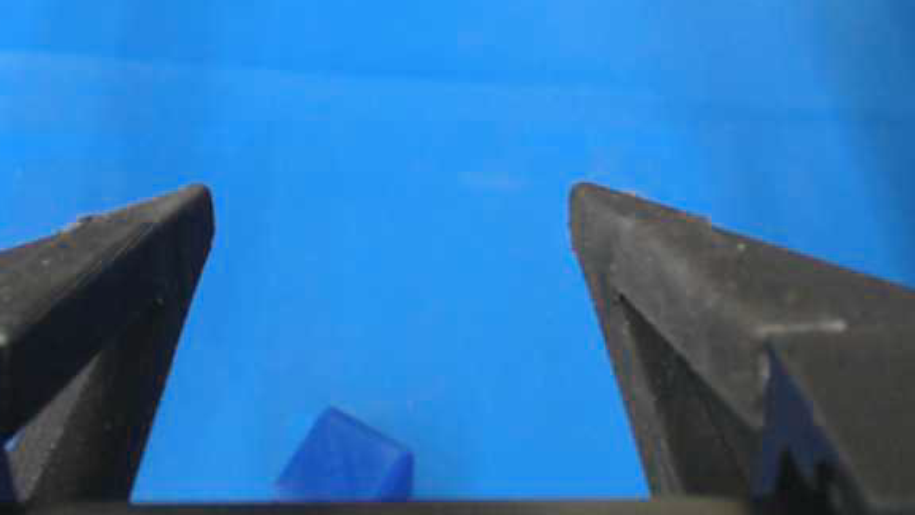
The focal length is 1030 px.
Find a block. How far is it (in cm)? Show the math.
Location: (347, 460)
Opposite edges: (293, 454), (413, 454)
Size in pixels = 413 - 293 = 120 px
Real size ≈ 4.4 cm
Depth = focal length · real size / size in pixels = 1030 · 4.4 / 120 = 37.8 cm
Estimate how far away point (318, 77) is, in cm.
54.2
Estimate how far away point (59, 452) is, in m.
0.12
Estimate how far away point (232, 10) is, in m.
0.57
